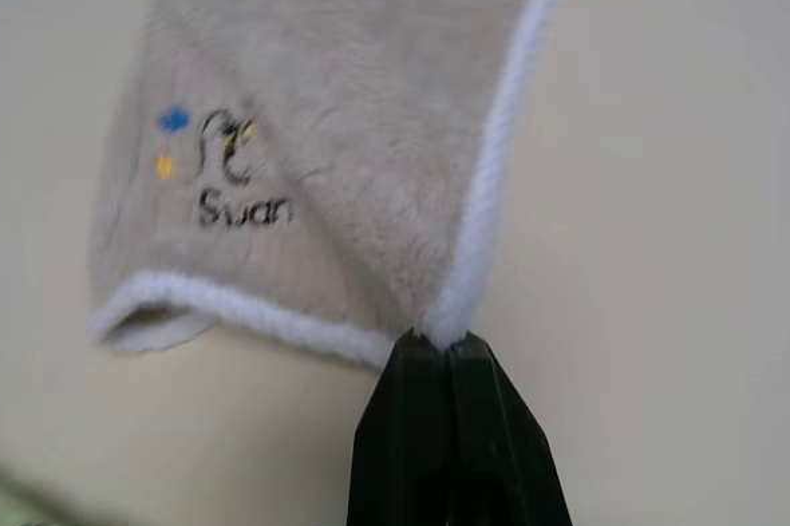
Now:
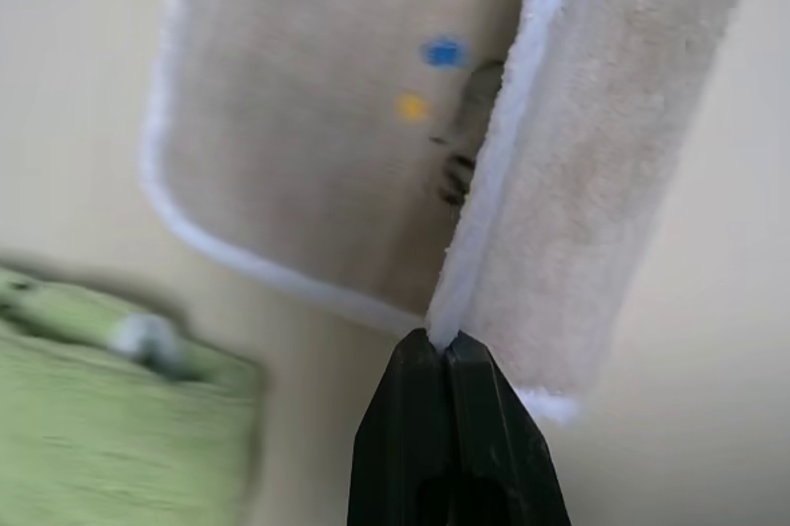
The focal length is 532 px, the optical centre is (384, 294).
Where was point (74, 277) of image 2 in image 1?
[79, 518]
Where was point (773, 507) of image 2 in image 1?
out of view
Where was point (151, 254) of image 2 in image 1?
[163, 505]
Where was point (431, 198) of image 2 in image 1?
hidden
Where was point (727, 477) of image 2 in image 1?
out of view
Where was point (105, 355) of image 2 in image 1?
out of view
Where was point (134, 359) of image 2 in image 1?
out of view
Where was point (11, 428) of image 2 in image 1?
out of view
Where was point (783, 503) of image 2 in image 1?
out of view
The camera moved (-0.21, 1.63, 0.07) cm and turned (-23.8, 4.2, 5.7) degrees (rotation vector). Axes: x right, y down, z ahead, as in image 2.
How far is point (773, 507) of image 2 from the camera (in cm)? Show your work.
In image 1: out of view, so can't triangulate
Estimated depth: about 15.7 cm
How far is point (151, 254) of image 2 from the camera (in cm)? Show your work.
In image 1: (163, 505)
Lens distortion: small
Without the rotation = (163, 505) rotated by (23.8, -4.2, -5.7) degrees = (146, 298)
Shift in y = 298 - 254 = 44 px
Pixels from centre = 298 - 294 = 4 px
Depth = (focal length * move down - pixels from centre * move ahead) / shift = (532 * 1.63 - 4 * 0.07) / 44 = (867.16 - 0.28) / 44 = 866.88 / 44 = 19.7 cm
